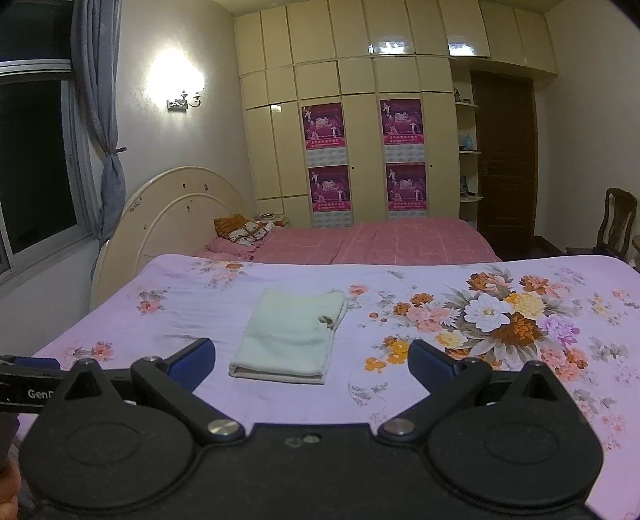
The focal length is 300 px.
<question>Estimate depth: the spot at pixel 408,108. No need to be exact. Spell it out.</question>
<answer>two hundred thirty-nine centimetres</answer>
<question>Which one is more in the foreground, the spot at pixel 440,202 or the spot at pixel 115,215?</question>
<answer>the spot at pixel 115,215</answer>
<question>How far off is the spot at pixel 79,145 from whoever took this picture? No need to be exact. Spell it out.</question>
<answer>one hundred four centimetres</answer>
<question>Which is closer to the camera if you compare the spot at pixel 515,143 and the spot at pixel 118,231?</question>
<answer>the spot at pixel 118,231</answer>
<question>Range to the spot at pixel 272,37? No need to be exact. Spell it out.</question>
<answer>two hundred twenty-five centimetres</answer>
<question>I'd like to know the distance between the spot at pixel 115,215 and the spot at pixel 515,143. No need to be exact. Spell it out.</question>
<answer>three hundred sixty-nine centimetres</answer>
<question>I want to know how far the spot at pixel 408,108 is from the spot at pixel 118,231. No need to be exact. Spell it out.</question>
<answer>two hundred fifty-five centimetres</answer>
